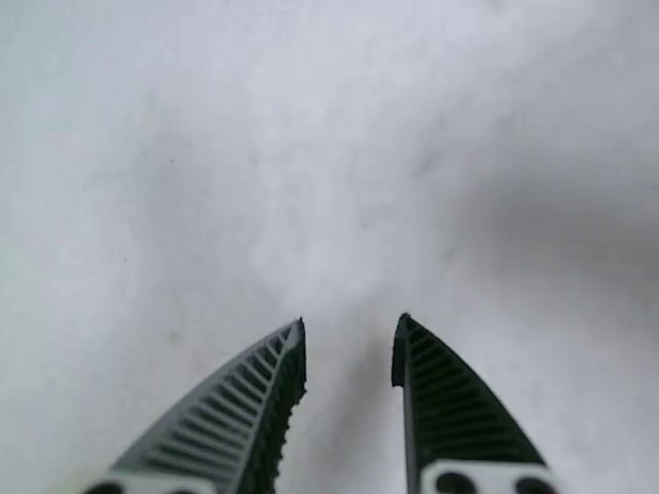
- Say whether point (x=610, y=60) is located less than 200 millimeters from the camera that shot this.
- yes
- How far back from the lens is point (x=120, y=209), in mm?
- About 173 millimeters from the camera.
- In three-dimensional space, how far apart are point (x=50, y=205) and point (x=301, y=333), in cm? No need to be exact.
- My estimate is 12 centimeters.
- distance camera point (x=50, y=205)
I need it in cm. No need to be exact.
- I'd say 18 centimeters.
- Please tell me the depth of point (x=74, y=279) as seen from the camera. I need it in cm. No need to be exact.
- Point (x=74, y=279) sits about 17 centimeters away.
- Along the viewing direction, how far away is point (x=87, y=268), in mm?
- Maybe 172 millimeters.
